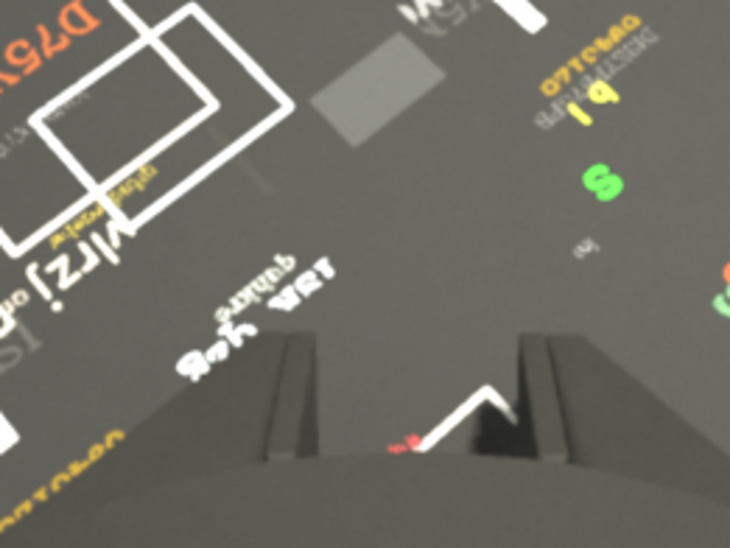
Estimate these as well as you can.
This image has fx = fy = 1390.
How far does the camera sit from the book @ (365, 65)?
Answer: 15.3 centimeters
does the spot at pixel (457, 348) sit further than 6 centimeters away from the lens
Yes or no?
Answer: Yes
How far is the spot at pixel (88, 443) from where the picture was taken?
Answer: 13.8 centimeters
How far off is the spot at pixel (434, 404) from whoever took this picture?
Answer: 13.8 centimeters
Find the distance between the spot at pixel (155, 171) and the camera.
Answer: 14.9 centimeters
